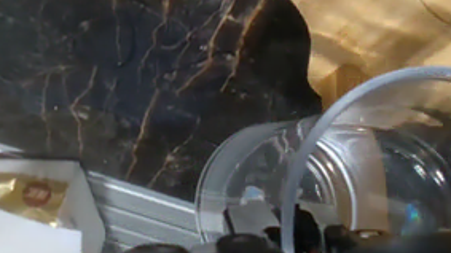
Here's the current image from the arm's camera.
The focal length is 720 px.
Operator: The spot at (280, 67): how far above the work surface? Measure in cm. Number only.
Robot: 0.0
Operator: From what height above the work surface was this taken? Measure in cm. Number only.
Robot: 31.3
